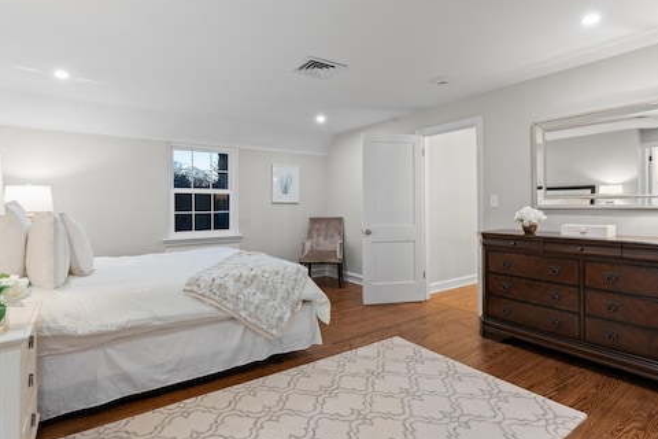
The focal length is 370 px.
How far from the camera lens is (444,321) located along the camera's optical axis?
12.6 ft

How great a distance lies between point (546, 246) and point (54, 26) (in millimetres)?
3808

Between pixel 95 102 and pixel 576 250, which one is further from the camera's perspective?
pixel 95 102

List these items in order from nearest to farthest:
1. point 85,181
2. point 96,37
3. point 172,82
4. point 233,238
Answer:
point 96,37
point 172,82
point 85,181
point 233,238

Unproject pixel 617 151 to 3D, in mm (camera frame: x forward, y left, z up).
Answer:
(2813, -2302, 543)

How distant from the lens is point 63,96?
3.97 meters

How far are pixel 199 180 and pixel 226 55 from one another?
2774 mm

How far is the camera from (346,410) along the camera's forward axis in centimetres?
227

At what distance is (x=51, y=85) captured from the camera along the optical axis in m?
3.63

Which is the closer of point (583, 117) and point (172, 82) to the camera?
point (583, 117)

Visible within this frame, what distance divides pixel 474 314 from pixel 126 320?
3297 millimetres

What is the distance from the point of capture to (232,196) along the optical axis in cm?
559

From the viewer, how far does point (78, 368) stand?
229 centimetres

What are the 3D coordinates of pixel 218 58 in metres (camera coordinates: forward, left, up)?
(3.00, 0.88, 1.31)

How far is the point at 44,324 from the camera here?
7.05ft

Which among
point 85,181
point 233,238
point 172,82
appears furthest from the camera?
point 233,238

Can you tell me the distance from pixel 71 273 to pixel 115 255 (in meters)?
2.10

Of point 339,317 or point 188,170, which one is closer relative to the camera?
point 339,317

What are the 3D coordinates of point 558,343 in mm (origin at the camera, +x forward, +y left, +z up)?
(2802, -1752, -936)

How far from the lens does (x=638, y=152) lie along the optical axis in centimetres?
270

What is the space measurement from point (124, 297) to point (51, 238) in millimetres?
550

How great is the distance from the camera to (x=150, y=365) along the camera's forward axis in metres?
2.50

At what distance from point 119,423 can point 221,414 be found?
0.55 meters
